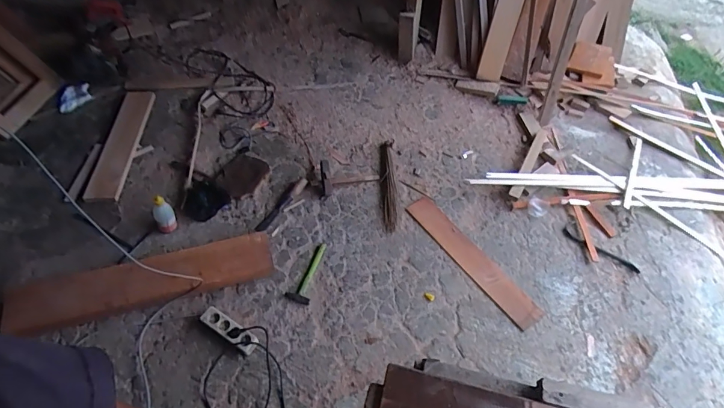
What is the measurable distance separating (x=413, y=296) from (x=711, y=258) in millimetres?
1184

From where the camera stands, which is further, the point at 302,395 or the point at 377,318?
the point at 377,318

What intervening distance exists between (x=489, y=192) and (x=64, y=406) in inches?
67.08

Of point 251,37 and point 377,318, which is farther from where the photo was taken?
point 251,37

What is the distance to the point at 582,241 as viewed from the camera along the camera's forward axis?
163.7 centimetres

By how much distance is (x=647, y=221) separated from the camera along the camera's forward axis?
1692mm

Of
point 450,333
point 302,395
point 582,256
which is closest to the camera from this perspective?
point 302,395

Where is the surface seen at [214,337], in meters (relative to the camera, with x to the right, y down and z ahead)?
(-0.466, 0.423, 1.339)

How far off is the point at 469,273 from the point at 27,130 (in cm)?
192.1

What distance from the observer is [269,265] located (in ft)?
4.81

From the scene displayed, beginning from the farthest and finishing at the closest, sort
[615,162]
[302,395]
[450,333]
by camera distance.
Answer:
1. [615,162]
2. [450,333]
3. [302,395]

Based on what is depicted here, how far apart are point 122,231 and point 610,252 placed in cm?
182.4

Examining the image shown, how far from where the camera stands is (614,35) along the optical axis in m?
2.19

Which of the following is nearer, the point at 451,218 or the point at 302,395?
the point at 302,395

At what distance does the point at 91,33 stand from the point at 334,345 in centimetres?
166.0

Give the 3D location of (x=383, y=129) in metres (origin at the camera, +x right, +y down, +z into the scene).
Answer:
(0.099, -0.337, 1.921)

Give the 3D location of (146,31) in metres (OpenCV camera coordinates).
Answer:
(-1.091, -0.872, 2.146)

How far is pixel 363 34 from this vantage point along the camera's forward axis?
2176mm

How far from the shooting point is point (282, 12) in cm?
219.2

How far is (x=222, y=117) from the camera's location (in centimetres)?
186.1

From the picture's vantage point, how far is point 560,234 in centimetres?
165.6

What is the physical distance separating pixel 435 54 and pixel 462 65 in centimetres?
15.4

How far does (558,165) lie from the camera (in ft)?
6.09
